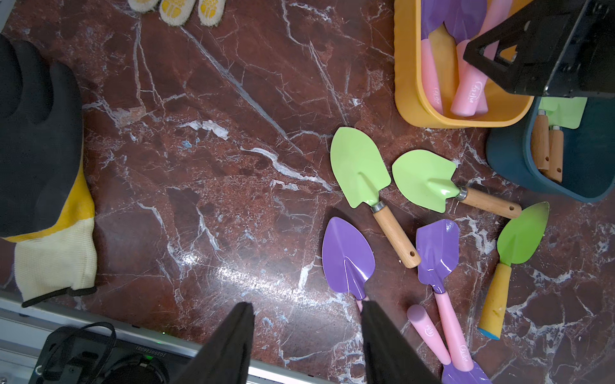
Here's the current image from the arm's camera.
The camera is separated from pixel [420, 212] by 313 millimeters.
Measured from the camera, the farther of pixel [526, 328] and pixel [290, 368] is pixel [526, 328].
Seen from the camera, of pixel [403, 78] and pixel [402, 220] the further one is pixel [402, 220].
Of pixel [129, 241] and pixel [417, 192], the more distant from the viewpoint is pixel [417, 192].
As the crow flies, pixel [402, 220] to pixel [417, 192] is 43 millimeters.
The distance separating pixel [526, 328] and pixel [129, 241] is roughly 600 millimeters.
